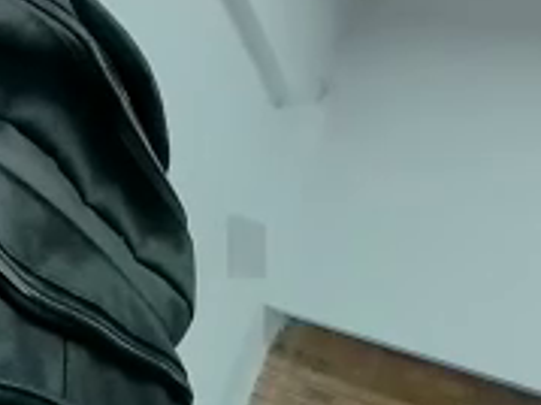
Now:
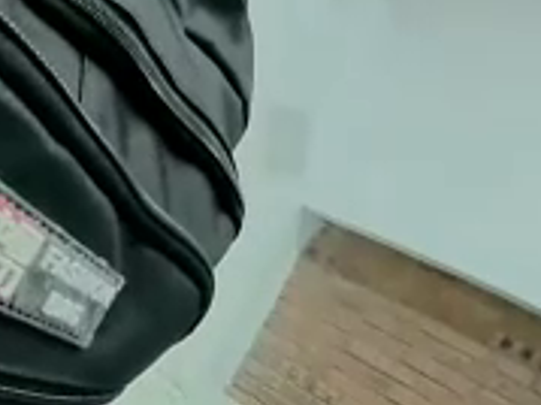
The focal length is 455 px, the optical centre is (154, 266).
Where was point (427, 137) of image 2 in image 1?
[376, 231]
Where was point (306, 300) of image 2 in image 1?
[279, 395]
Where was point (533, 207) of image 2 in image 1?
[482, 284]
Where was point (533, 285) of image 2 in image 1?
[491, 358]
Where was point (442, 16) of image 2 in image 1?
[380, 115]
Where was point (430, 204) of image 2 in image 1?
[385, 293]
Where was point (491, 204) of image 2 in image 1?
[442, 286]
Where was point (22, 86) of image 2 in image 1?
out of view
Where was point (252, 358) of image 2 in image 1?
out of view
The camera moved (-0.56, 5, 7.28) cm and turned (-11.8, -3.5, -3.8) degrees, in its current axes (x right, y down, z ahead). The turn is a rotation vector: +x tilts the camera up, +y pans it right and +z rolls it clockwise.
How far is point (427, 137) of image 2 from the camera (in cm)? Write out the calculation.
Match in image 1: (376, 231)
Lens distortion: too large to triangulate
Depth by eye ≈ 129.6 cm
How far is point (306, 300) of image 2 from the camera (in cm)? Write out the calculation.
Match in image 1: (279, 395)
Lens distortion: small
Without the rotation = (279, 395) rotated by (11.8, 3.5, 3.8) degrees = (298, 308)
Disparity in x = 298 − 306 = -8 px, too small to triangulate
Depth by eye ≈ 152.9 cm
